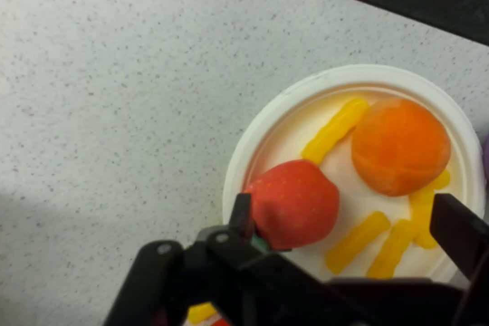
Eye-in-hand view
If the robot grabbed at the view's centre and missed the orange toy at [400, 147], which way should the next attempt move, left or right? Right
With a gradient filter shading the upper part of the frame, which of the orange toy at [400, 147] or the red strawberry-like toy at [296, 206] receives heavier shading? The orange toy
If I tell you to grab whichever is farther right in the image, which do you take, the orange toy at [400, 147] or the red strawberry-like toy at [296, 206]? The orange toy
